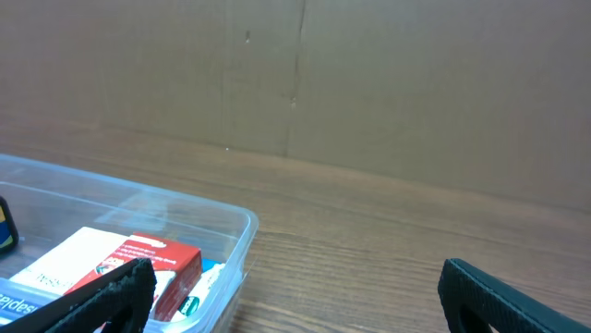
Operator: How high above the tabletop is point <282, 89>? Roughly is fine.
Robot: around 14 cm
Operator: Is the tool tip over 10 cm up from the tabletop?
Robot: yes
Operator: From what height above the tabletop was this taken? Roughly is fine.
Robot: around 26 cm
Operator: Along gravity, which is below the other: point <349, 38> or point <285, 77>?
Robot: point <285, 77>
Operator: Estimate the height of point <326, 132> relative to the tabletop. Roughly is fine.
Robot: around 7 cm
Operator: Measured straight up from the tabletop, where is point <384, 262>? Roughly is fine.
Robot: around 0 cm
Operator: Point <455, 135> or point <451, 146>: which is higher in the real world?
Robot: point <455, 135>
